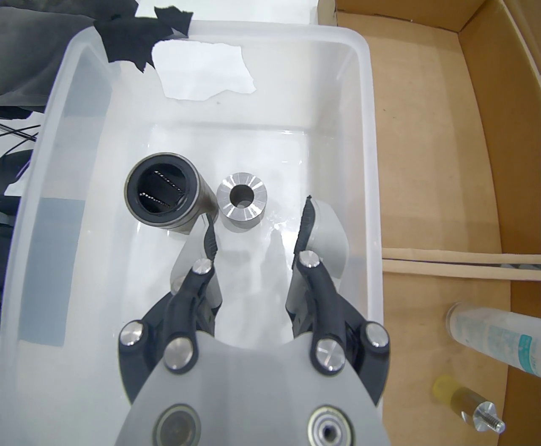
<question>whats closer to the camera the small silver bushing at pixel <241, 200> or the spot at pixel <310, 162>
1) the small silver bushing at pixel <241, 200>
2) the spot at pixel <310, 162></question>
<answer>1</answer>
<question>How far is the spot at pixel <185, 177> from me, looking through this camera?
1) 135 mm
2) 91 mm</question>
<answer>1</answer>
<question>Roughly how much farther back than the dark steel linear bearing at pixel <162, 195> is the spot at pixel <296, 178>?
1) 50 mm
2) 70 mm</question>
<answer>1</answer>
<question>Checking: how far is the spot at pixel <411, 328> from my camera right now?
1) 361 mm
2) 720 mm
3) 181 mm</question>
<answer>3</answer>
